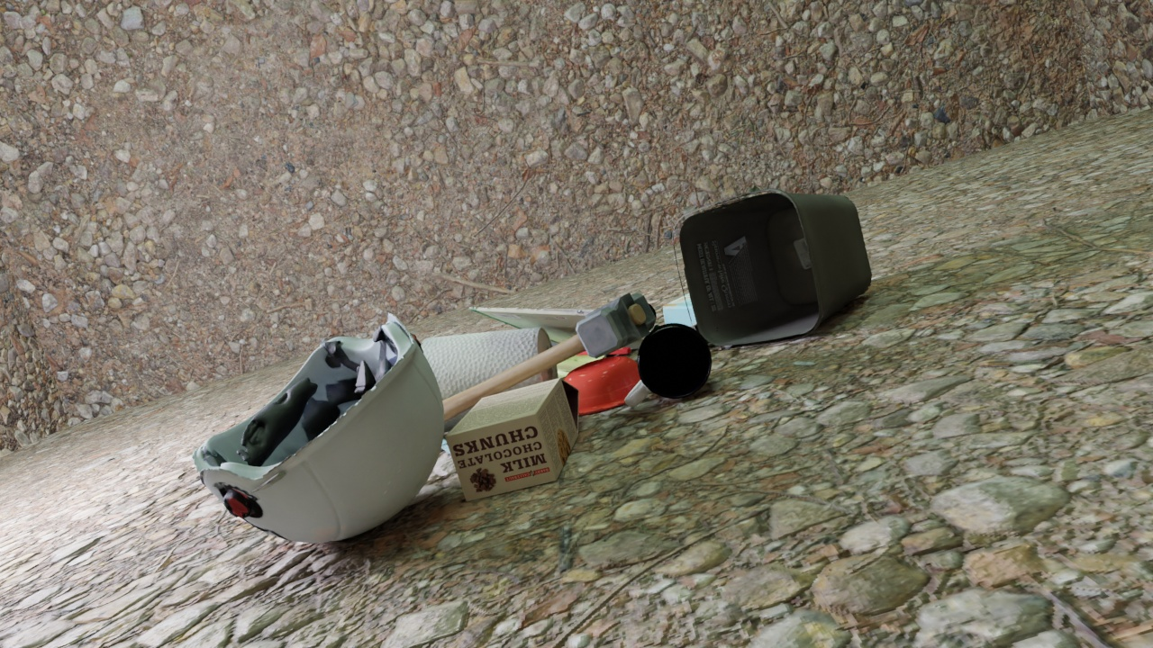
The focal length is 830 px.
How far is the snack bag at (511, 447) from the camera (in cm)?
89.6
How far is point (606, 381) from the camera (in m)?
1.032
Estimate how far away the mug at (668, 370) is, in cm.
97.7
